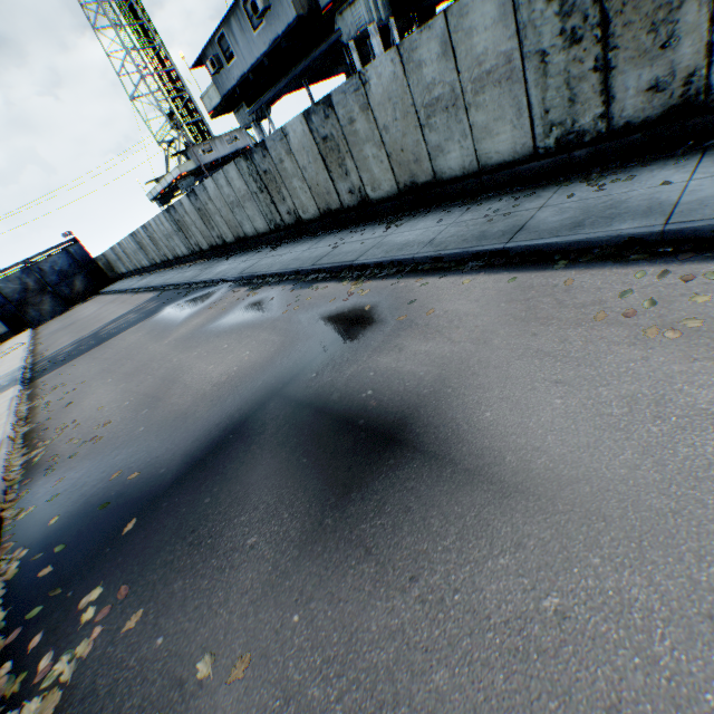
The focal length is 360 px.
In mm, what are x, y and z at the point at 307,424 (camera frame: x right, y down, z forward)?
(-595, 809, 4277)

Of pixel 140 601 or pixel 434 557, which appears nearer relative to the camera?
pixel 434 557

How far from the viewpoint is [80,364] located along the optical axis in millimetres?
12852

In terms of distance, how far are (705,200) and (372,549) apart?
550cm

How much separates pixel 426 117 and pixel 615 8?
11.8ft

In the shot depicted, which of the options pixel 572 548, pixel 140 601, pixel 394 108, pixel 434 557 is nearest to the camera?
pixel 572 548

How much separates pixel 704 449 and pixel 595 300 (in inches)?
82.0

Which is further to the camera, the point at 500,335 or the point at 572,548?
the point at 500,335

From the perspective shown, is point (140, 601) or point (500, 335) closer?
point (140, 601)

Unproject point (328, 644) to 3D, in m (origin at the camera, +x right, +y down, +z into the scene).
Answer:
(-0.18, 1.83, 2.28)

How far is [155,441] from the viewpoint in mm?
5551

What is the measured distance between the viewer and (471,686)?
185cm

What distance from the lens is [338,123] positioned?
9734mm

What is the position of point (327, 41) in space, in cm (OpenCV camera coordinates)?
(-113, -1206, 1366)

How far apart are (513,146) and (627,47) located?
6.95 ft

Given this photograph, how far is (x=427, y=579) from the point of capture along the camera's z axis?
235cm

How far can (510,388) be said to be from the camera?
3402mm

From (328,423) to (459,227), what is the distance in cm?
521

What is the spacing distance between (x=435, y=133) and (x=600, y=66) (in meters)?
3.25

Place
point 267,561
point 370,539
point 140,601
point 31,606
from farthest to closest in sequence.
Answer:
point 31,606 → point 140,601 → point 267,561 → point 370,539

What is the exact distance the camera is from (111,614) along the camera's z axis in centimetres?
319

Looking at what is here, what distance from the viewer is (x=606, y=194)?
5586 millimetres

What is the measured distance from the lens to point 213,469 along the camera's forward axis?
14.2 feet
